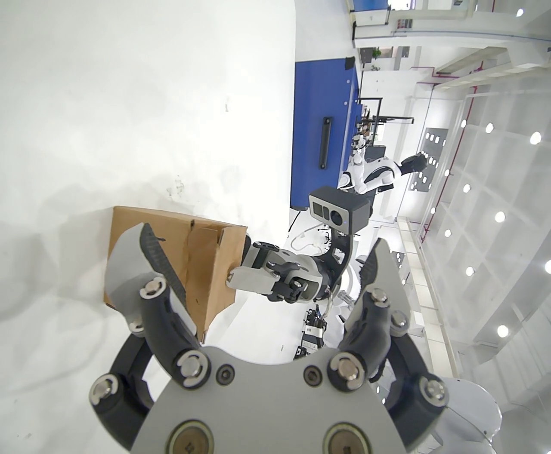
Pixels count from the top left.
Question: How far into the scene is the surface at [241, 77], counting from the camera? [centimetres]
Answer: 28.5

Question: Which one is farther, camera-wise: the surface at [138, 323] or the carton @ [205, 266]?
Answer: carton @ [205, 266]

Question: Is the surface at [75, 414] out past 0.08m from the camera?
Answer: Yes

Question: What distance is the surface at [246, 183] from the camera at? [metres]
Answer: 0.358

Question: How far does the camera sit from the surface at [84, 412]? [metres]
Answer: 0.155

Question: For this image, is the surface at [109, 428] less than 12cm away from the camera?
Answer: Yes

